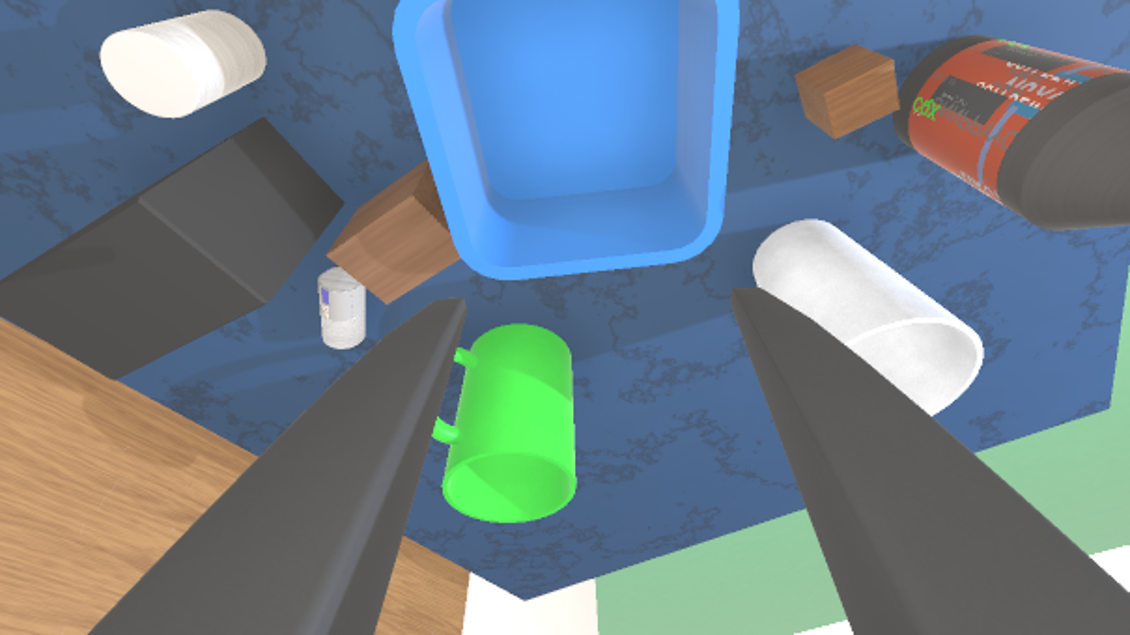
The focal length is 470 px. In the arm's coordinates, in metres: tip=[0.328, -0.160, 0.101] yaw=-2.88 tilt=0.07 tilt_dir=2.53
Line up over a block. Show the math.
Block: at (396, 238)
Spot straight below the gripper: (575, 99)
Gap right in the image ~ -0.095 m
Gap up in the image ~ -0.051 m
Image right, in the arm's axes = (cos(yaw), sin(yaw)) = (cos(-2.88), sin(-2.88)) = (-0.966, -0.259)
Image up, in the arm's axes = (-sin(yaw), cos(yaw)) = (0.259, -0.966)
Move = gap right * image right + gap up * image up = -0.095 * (-0.966, -0.259) + (-0.051) * (0.259, -0.966) = (0.079, 0.074) m
Target = tip + move = (0.328, -0.160) + (0.079, 0.074) = (0.407, -0.086) m
Distance to move = sqrt(0.079**2 + 0.074**2) = 0.108 m
Already lined up (within 0.02 m)? 0.108 >= 0.02, so no
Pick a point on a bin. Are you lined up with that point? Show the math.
Bin: at (574, 105)
Spot straight below the gripper: (575, 99)
Gap right in the image ~ -0.001 m
Gap up in the image ~ -0.004 m
Image right, in the arm's axes = (cos(yaw), sin(yaw)) = (cos(-2.88), sin(-2.88)) = (-0.966, -0.259)
Image up, in the arm's axes = (-sin(yaw), cos(yaw)) = (0.259, -0.966)
Move = gap right * image right + gap up * image up = -0.001 * (-0.966, -0.259) + (-0.004) * (0.259, -0.966) = (0.000, 0.004) m
Target = tip + move = (0.328, -0.160) + (0.000, 0.004) = (0.328, -0.156) m
Distance to move = sqrt(0.000**2 + 0.004**2) = 0.004 m
Lined up (within 0.02 m)? 0.004 < 0.02, so yes
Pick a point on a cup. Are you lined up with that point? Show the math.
Cup: at (871, 305)
Spot straight below the gripper: (575, 99)
Gap right in the image ~ 0.135 m
Gap up in the image ~ -0.079 m
Image right, in the arm's axes = (cos(yaw), sin(yaw)) = (cos(-2.88), sin(-2.88)) = (-0.966, -0.259)
Image up, in the arm's axes = (-sin(yaw), cos(yaw)) = (0.259, -0.966)
Move = gap right * image right + gap up * image up = 0.135 * (-0.966, -0.259) + (-0.079) * (0.259, -0.966) = (-0.151, 0.041) m
Target = tip + move = (0.328, -0.160) + (-0.151, 0.041) = (0.177, -0.119) m
Distance to move = sqrt((-0.151)**2 + 0.041**2) = 0.156 m
Lined up (within 0.02 m)? 0.156 >= 0.02, so no
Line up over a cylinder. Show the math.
Cylinder: at (182, 62)
Spot straight below the gripper: (575, 99)
Gap right in the image ~ -0.153 m
Gap up in the image ~ 0.038 m
Image right, in the arm's axes = (cos(yaw), sin(yaw)) = (cos(-2.88), sin(-2.88)) = (-0.966, -0.259)
Image up, in the arm's axes = (-sin(yaw), cos(yaw)) = (0.259, -0.966)
Move = gap right * image right + gap up * image up = -0.153 * (-0.966, -0.259) + 0.038 * (0.259, -0.966) = (0.158, 0.003) m
Target = tip + move = (0.328, -0.160) + (0.158, 0.003) = (0.486, -0.157) m
Distance to move = sqrt(0.158**2 + 0.003**2) = 0.158 m
Already lined up (within 0.02 m)? 0.158 >= 0.02, so no
